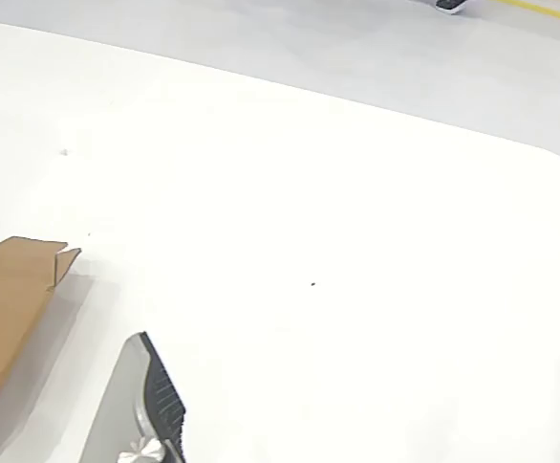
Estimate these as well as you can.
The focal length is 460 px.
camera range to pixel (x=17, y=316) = 27.8 centimetres.
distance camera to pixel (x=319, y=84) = 182.3 centimetres.
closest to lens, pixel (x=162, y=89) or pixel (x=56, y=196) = Pixel (x=56, y=196).
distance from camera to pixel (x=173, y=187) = 41.4 centimetres.
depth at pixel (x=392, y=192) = 41.4 centimetres.
